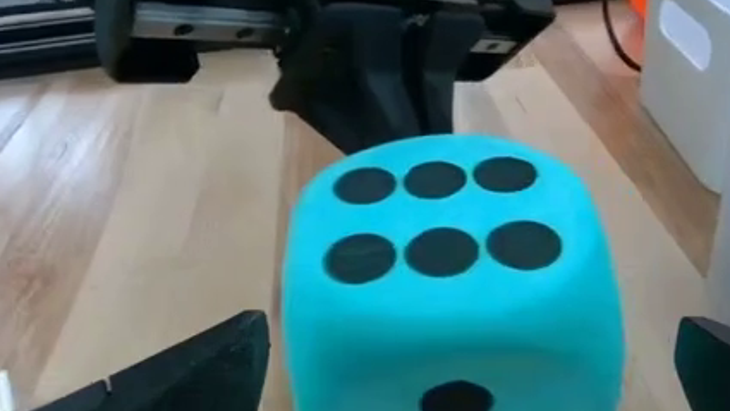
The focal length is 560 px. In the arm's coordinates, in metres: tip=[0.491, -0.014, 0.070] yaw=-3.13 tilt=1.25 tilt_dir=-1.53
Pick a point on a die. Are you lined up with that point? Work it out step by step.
Die: at (406, 396)
Going straight down, the gripper lands at: (480, 392)
Gap right in the image ≈ -0.016 m
Gap up in the image ≈ -0.003 m
Image right, in the arm's axes = (cos(yaw), sin(yaw)) = (cos(-3.13), sin(-3.13)) = (-1.000, -0.012)
Image up, in the arm's axes = (-sin(yaw), cos(yaw)) = (0.012, -1.000)
Move = gap right × image right + gap up × image up = -0.016 × (-1.000, -0.012) + (-0.003) × (0.012, -1.000) = (0.016, 0.003) m
Goal = tip + move = (0.491, -0.014) + (0.016, 0.003) = (0.507, -0.011) m
Length of the move = √(0.016² + 0.003²) = 0.016 m
Lined up (within 0.02 m)? 0.016 < 0.02, so yes
